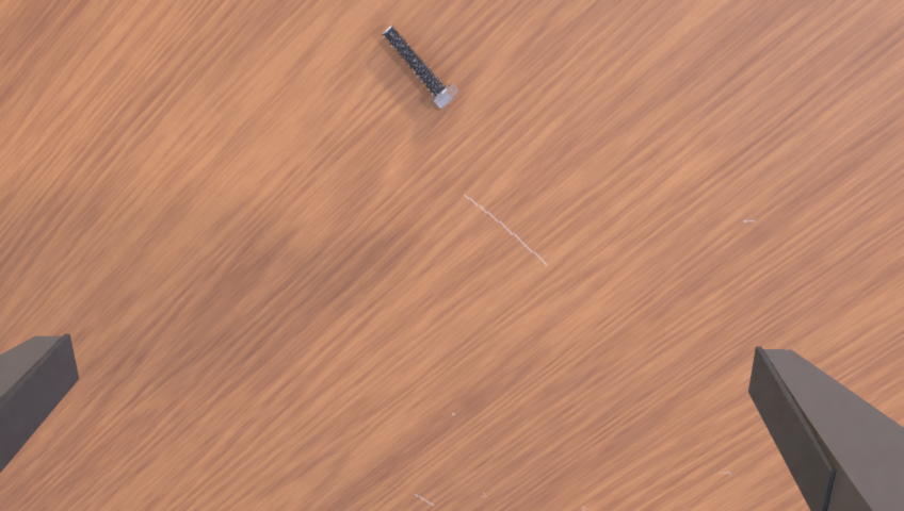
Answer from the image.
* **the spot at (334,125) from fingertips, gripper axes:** 25 mm left / 11 mm up / 91 mm forward.
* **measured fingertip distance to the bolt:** 89 mm.
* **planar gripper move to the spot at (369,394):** 20 mm left / 64 mm down.
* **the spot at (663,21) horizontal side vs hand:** Right.
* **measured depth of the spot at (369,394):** 230 mm.
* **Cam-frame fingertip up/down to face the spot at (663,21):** Up.
